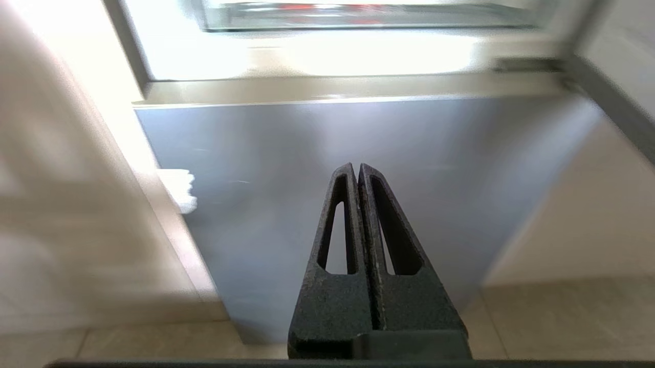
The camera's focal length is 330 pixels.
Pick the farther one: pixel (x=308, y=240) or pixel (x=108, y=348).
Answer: pixel (x=108, y=348)
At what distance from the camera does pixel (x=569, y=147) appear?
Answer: 533 mm
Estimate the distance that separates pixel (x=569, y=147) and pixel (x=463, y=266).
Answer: 366 mm
